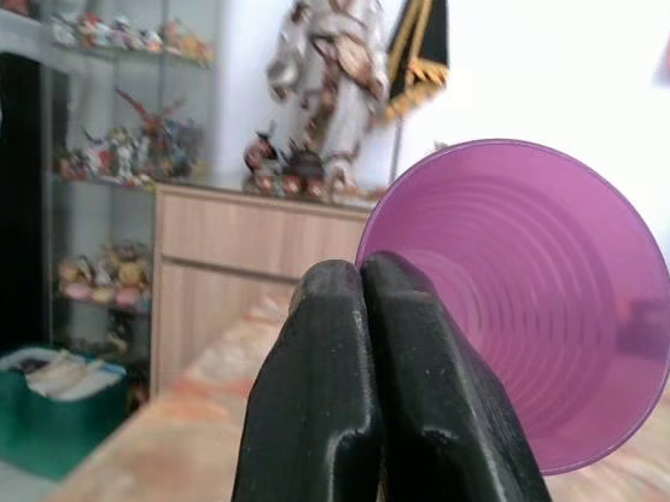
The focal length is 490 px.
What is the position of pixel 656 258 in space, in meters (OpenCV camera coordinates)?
(0.076, 0.002, 0.119)

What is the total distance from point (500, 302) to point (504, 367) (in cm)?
1.9

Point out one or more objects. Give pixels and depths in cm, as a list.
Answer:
- purple cup (536, 293): 14.6 cm

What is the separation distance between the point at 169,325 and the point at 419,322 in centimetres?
115.8

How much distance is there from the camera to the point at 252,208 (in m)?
1.035

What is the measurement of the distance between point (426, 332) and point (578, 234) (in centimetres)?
8.4

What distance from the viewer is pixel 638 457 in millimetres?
560

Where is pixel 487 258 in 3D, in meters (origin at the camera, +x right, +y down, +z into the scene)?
(0.046, 0.003, 0.151)

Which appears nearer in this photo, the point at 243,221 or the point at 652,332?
the point at 652,332

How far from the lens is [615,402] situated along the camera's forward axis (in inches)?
4.54

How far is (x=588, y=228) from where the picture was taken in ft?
0.424

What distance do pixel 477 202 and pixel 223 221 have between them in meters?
0.958

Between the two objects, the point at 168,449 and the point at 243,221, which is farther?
the point at 243,221

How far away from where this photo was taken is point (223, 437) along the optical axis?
1.579ft

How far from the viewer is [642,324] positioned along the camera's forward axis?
0.390 ft

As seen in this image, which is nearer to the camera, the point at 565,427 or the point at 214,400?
the point at 565,427

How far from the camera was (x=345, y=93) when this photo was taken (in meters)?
1.271

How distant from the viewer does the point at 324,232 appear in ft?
3.325
